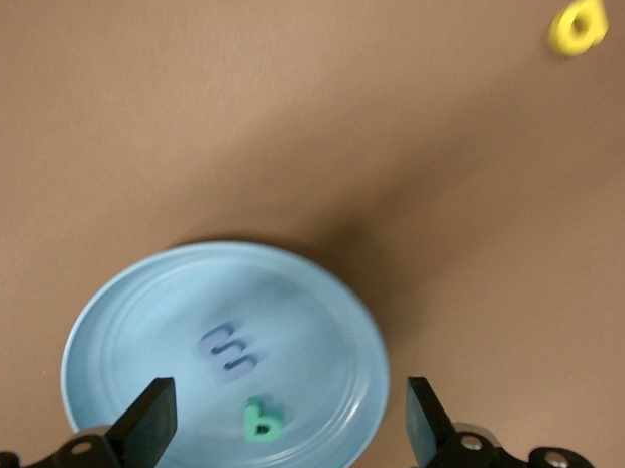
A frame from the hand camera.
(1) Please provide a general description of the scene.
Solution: A light blue plate rests on a plain brown surface, with a purple letter-shaped piece and a green letter-shaped piece lying on it. A yellow piece lies apart near the upper right corner, and two dark gripper fingers are visible at the bottom edge.
(2) What's the camera's distance to the point at (439, 128)? Roughly is fine.
Solution: 9 in
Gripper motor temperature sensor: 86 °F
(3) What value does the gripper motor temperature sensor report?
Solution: 86 °F
(4) Range to the medium-blue round plate near (112, 326)? Roughly is fine.
Solution: 9 in
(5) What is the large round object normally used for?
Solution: It is a plate, which is normally used for serving or holding food.
(6) Given the point at (340, 384) and the point at (411, 108), return the one closer to the camera.
Solution: the point at (411, 108)
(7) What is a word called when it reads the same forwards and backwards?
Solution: Such a word is called a palindrome.
(8) what depth is the point at (232, 286) at
Roughly is fine.
Solution: 9 in
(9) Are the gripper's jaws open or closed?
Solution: The gripper's jaws are open, with a wide gap between them.
